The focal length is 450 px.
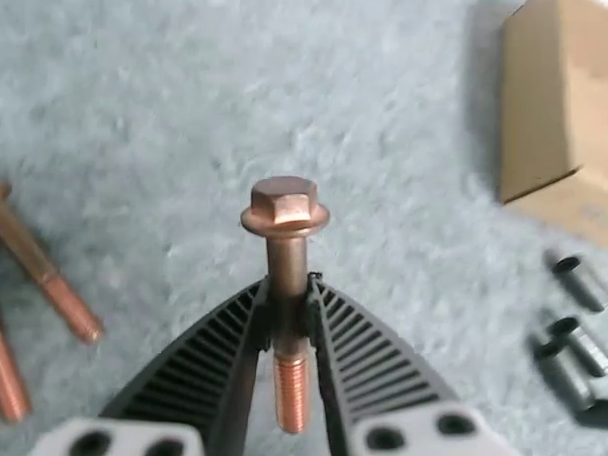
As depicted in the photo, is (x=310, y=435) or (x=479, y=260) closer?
(x=310, y=435)

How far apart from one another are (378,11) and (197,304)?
22.1cm

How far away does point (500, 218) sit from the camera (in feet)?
0.916

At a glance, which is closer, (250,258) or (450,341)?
(250,258)

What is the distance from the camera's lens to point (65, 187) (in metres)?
0.186

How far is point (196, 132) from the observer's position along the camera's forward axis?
0.216 metres

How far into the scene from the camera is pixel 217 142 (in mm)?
219

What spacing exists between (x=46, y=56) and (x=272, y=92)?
106mm

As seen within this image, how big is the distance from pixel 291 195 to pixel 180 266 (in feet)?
0.319

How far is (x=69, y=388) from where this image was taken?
16.6 centimetres

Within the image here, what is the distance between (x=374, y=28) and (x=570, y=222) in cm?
17.2

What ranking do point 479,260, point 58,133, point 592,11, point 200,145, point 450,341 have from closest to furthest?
point 58,133
point 200,145
point 450,341
point 479,260
point 592,11

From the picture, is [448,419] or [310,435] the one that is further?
[310,435]

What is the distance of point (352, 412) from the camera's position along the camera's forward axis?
82mm

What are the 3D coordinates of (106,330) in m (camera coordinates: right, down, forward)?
(-0.077, 0.040, 0.176)

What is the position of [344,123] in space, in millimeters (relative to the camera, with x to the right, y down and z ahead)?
(23, -60, 254)

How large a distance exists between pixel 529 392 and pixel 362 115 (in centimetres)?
18.1

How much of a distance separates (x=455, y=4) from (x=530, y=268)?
19.5 centimetres

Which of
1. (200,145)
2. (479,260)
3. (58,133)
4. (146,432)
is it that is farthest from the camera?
(479,260)

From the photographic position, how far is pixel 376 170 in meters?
0.252

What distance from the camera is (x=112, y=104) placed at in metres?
0.204

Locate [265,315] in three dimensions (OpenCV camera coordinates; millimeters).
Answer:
(-11, 24, 123)

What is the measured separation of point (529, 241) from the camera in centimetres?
28.3
